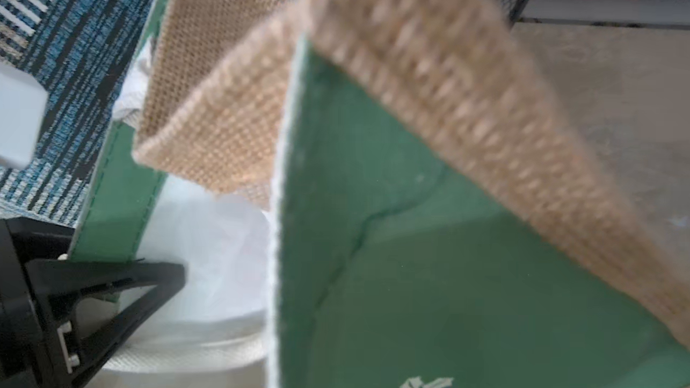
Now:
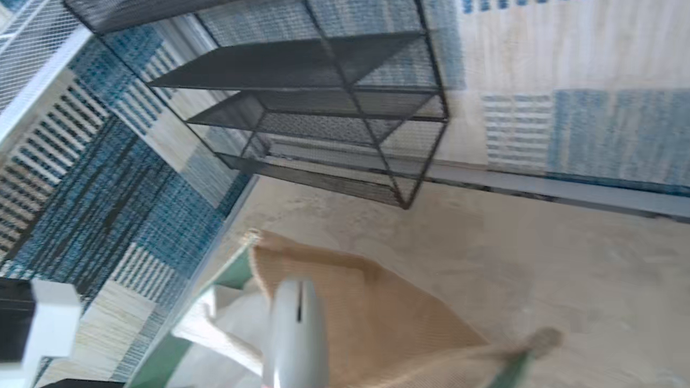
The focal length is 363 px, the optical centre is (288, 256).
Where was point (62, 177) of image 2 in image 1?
[36, 27]
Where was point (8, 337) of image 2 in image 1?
moved
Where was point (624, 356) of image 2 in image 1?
out of view
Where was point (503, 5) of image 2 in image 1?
out of view
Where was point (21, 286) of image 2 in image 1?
moved
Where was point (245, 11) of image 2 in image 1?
out of view
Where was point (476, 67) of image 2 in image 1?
out of view
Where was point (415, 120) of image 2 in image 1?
out of view
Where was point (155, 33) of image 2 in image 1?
out of view
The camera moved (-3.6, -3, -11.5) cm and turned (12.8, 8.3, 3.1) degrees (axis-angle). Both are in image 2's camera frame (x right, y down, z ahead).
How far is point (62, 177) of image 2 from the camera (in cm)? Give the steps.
Match in image 1: (36, 27)
Lens distortion: small, but non-square pixels can throw off triangulation
Depth by eye ≈ 53.7 cm
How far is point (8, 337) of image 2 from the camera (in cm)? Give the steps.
Match in image 1: it moved, so can't triangulate
Depth by eye ≈ 16.8 cm
